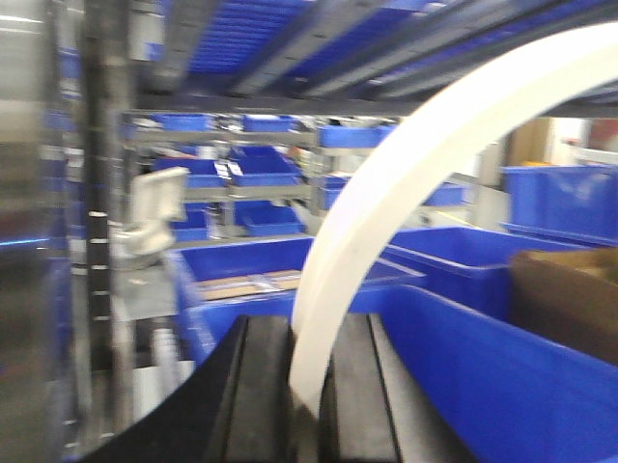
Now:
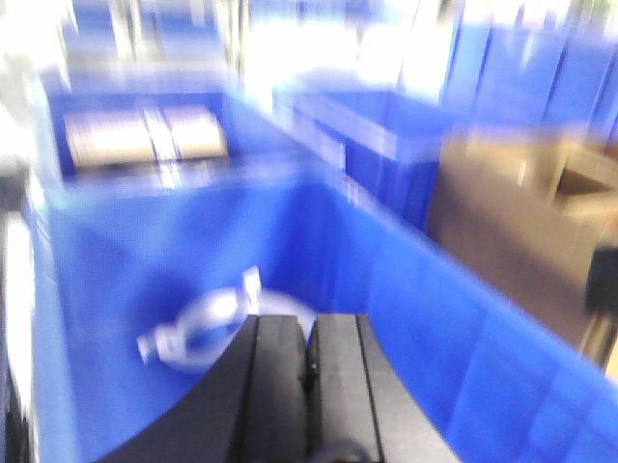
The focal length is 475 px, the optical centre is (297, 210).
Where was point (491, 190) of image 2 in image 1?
[559, 282]
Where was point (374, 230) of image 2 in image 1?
[456, 314]
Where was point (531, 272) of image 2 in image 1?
[612, 348]
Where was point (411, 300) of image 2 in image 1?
[499, 368]
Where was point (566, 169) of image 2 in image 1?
out of view
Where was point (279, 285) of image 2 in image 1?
hidden
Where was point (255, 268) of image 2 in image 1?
hidden
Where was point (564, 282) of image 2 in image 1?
out of view
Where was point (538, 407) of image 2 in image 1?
out of view
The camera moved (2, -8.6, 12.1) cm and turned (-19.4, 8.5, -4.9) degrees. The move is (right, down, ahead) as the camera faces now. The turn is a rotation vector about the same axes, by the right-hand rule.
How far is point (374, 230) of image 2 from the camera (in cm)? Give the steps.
Match in image 1: (456, 314)
Lens distortion: small
Corrected for the turn = (456, 314) rotated by (19.4, -8.5, 4.9) degrees = (376, 160)
Shift in y = 160 − 230 = -70 px
Pixels from centre = 160 − 210 = -50 px
Depth = (focal length × move down − pixels from centre × move ahead) / shift = (475 × (-8.6) − (-50) × 12.1) / (-70) = (-4085 − (-605)) / (-70) = -3480 / (-70) = 49.7 cm
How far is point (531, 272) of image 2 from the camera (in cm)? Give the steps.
Match in image 1: (612, 348)
Lens distortion: small
Corrected for the turn = (612, 348) rotated by (19.4, -8.5, 4.9) degrees = (503, 200)
Shift in y = 200 − 272 = -72 px
Pixels from centre = 200 − 210 = -10 px
Depth = (focal length × move down − pixels from centre × move ahead) / shift = (475 × (-8.6) − (-10) × 12.1) / (-72) = (-4085 − (-121)) / (-72) = -3964 / (-72) = 55.1 cm
